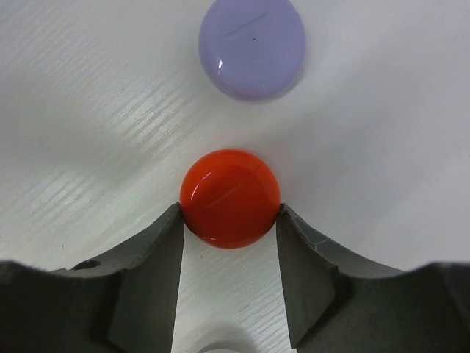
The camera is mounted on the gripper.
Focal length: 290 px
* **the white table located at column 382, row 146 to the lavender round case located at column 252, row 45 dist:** 8.6 centimeters
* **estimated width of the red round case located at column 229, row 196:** 4.6 centimeters
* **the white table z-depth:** 15.1 centimeters
